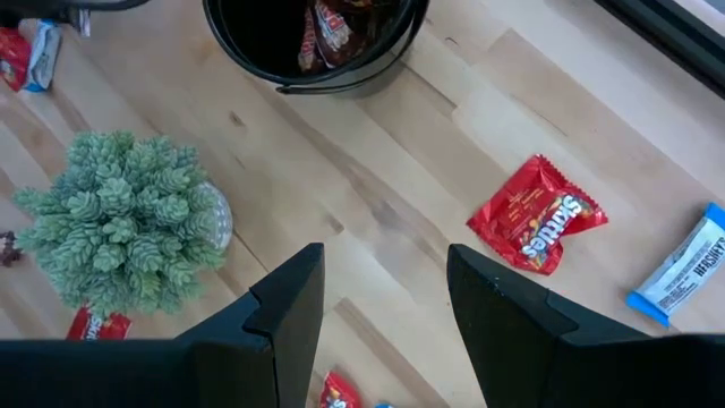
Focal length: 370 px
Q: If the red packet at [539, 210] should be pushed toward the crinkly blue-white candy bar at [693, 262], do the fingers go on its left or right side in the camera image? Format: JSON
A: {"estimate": "left"}
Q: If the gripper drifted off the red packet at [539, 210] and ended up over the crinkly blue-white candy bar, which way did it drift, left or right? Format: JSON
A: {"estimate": "right"}
